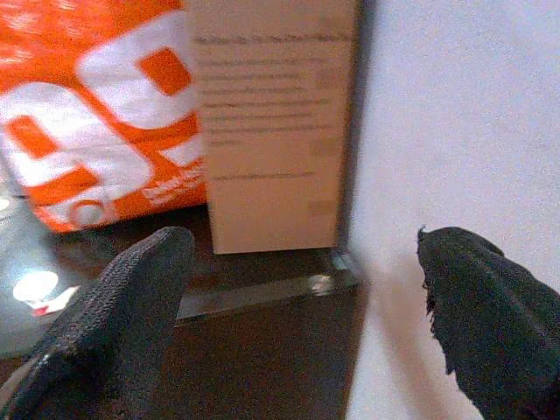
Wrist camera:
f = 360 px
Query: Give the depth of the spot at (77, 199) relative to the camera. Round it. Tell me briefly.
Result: The depth is 51 cm.
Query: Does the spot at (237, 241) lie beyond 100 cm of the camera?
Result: No.
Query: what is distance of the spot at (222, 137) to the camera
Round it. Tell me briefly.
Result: Roughly 40 cm from the viewpoint.
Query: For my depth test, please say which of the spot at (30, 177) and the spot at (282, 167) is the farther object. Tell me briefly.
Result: I think the spot at (30, 177).
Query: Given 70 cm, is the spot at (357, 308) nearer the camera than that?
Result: Yes.
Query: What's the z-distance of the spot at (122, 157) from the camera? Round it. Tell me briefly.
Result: 49 cm from the camera.
